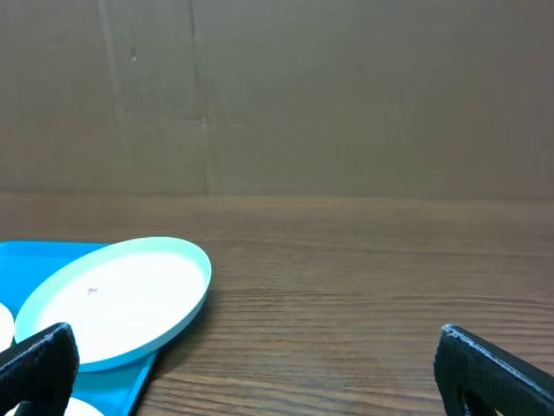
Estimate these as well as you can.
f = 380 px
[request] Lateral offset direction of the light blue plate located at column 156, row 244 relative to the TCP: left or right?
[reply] Looks like left.
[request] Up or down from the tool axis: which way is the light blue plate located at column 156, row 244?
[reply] The gripper should go down.
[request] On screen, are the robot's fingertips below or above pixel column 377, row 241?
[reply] In the image, the robot's fingertips are below pixel column 377, row 241.
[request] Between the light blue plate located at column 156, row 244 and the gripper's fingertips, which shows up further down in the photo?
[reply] In the photo, the gripper's fingertips appear further down.
